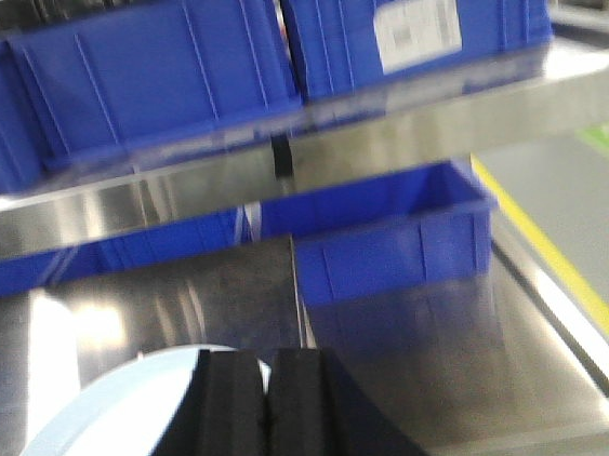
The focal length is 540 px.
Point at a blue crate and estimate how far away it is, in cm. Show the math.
Location: (339, 58)
Edge pixels: (291, 49), (513, 49)
Size in pixels = 513 - 291 = 222 px
True size ~ 27.8 cm
Depth = focal length * true size / size in pixels = 540 * 27.8 / 222 = 67.6 cm
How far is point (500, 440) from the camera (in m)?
0.762
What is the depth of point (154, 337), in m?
0.473
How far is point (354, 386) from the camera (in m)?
0.101
